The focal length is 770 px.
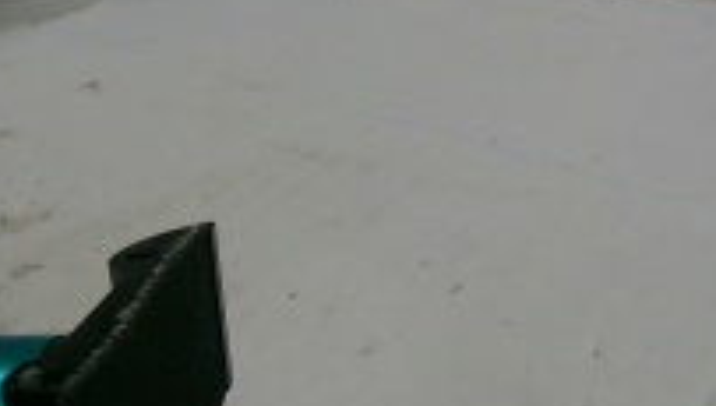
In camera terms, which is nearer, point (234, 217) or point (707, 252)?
point (707, 252)

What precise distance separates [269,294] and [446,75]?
0.157m

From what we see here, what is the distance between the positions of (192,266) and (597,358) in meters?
0.118

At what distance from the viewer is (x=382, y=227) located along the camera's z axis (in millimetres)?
235

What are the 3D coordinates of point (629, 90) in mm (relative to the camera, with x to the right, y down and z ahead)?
(111, -46, 305)

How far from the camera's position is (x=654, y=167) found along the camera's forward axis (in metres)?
0.251

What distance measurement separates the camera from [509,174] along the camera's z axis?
256mm

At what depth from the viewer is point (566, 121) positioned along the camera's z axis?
0.935 feet

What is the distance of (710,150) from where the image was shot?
25.8 cm

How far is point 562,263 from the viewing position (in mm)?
211

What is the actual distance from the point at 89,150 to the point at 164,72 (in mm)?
77

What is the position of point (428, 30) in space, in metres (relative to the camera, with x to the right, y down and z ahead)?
(0.036, -0.087, 0.387)

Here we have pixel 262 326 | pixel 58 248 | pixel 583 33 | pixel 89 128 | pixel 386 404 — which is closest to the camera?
pixel 386 404

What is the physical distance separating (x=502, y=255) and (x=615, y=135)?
0.086m

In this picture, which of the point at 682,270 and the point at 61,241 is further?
the point at 61,241

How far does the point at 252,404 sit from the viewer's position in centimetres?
17.7

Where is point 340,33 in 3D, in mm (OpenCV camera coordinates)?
(-8, -84, 390)

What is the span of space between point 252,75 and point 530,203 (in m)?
0.162

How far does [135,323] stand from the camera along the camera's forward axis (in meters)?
0.078

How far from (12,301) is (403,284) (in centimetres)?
10.9

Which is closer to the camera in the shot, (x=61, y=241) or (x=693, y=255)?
(x=693, y=255)

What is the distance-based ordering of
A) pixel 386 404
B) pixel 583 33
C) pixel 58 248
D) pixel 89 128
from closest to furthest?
1. pixel 386 404
2. pixel 58 248
3. pixel 89 128
4. pixel 583 33

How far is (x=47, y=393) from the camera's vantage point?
0.214ft
